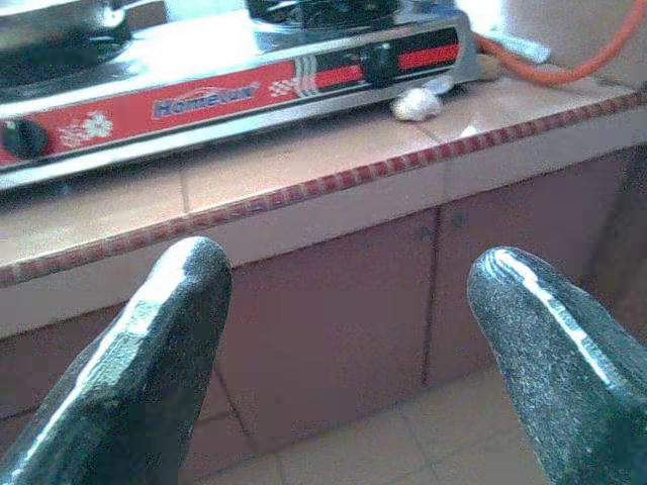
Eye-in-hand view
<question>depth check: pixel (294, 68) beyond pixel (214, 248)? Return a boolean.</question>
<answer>true</answer>
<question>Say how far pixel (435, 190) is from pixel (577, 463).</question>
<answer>around 39.6cm</answer>
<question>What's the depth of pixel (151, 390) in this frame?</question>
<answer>around 6.1cm</answer>
